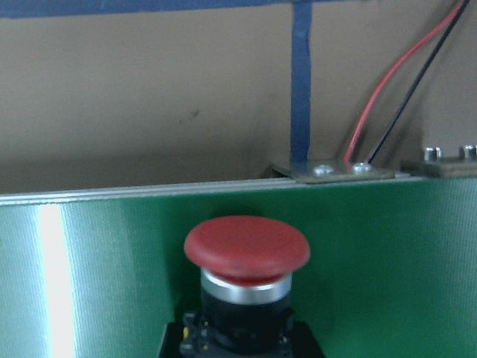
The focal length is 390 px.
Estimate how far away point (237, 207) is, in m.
0.147
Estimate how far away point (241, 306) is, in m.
0.128
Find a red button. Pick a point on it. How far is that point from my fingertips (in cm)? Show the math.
Where the fingertips would meet: at (236, 345), depth ≈ 16.0 cm
Red button: at (248, 250), depth ≈ 12.5 cm
Forward = object depth - fingertip depth = 12.5 - 16.0 = -3.5 cm
Right of the fingertips ≈ 0.1 cm
Down from the fingertips ≈ -4.3 cm
Straight-line distance = √(forward² + right² + down²) = √((-3.5)² + 0.1² + (-4.3)²) = 5.5 cm
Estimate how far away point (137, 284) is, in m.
0.155
